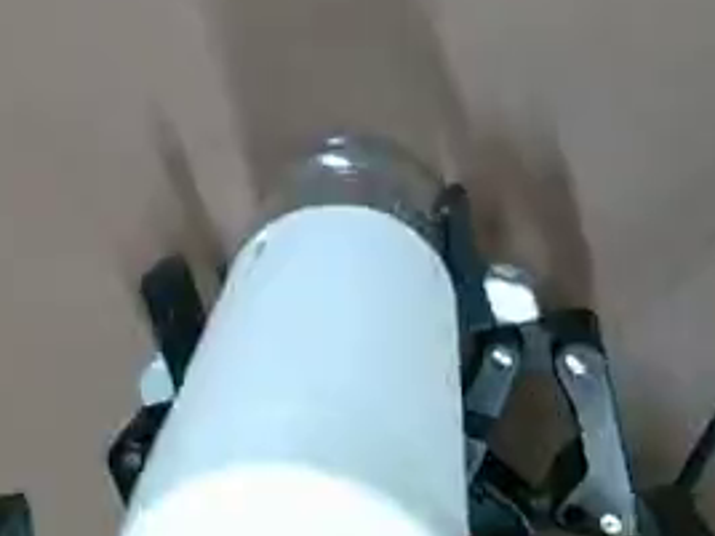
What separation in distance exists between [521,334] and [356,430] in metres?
0.142

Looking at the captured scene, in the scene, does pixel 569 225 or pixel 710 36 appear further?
pixel 569 225

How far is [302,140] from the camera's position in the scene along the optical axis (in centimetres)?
31.7

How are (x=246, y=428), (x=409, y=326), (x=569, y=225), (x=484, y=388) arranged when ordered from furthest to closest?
1. (x=569, y=225)
2. (x=484, y=388)
3. (x=409, y=326)
4. (x=246, y=428)

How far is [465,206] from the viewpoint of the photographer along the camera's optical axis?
0.992ft

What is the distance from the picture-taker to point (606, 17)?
296mm

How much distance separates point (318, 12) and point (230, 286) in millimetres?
101

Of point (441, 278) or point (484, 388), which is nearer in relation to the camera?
point (441, 278)

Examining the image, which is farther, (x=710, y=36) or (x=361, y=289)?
(x=710, y=36)

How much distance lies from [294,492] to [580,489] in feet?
0.593

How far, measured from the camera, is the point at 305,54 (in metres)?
0.306

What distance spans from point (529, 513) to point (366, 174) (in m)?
0.119

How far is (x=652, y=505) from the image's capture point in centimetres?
13.7

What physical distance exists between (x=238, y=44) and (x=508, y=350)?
0.393 feet

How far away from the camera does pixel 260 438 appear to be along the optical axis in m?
0.166

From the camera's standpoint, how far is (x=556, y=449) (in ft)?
1.123

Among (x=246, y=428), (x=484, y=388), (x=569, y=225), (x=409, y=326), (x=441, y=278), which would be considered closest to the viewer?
(x=246, y=428)

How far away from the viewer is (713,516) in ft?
1.189

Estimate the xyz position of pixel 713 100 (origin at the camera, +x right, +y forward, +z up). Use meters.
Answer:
(0.108, 0.304, 0.051)

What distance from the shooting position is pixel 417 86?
12.13 inches

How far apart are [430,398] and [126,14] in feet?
0.556

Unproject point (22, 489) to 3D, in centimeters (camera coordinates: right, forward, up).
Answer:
(-11.5, 37.4, -7.5)

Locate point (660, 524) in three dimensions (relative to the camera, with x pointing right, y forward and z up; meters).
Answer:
(0.038, 0.132, -0.032)
